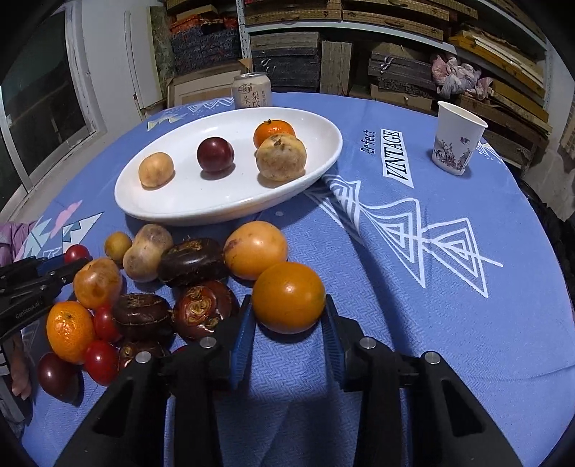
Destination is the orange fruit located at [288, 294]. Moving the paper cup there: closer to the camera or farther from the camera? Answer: closer
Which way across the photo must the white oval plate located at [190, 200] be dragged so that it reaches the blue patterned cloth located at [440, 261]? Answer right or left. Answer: right
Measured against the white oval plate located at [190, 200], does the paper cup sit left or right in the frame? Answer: right
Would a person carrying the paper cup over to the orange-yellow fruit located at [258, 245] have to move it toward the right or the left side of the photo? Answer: left
